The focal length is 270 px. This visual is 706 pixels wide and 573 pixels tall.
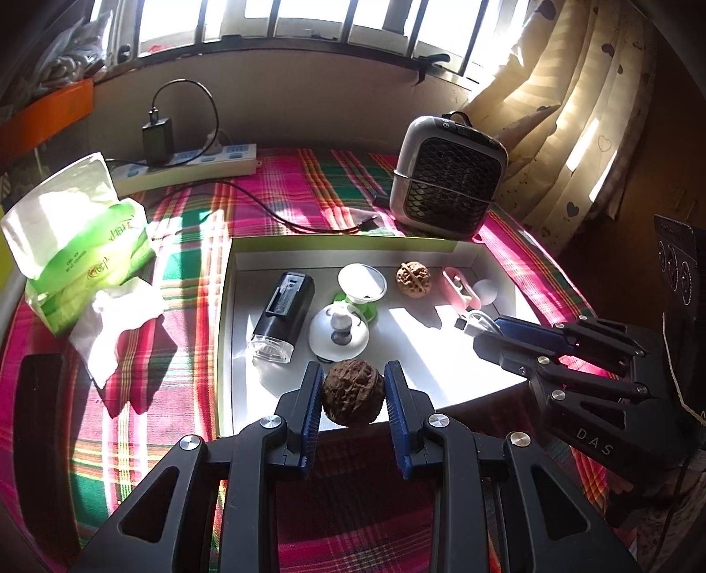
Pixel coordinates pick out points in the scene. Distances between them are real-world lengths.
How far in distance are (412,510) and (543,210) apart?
902mm

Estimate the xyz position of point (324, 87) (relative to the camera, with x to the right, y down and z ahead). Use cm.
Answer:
(-5.2, -40.3, 39.7)

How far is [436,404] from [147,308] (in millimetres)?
219

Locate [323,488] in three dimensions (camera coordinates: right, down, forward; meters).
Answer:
(-0.016, 0.104, 0.124)

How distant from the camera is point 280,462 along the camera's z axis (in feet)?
0.208

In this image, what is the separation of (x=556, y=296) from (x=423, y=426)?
1.087 feet

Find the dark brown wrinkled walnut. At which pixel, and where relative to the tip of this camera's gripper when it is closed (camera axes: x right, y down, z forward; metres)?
(352, 391), offset (0.000, 0.002, -0.026)

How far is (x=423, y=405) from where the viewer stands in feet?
0.287

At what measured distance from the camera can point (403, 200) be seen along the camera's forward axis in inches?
10.77

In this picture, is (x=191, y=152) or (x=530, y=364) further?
(x=191, y=152)

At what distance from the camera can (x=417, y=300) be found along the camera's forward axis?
0.228 m

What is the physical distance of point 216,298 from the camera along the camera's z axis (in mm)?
191

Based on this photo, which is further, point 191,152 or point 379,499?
point 191,152

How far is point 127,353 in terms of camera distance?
14.4cm

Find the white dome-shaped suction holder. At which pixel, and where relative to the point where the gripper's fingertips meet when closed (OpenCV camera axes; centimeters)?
[339,335], offset (-0.8, -1.3, 3.7)

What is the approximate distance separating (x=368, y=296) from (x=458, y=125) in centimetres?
20.5

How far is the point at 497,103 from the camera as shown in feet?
1.334

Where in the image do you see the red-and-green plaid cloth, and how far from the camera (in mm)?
(177, 353), 156 mm

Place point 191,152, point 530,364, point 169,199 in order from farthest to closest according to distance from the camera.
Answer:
point 191,152, point 169,199, point 530,364

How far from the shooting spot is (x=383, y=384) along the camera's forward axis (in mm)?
112
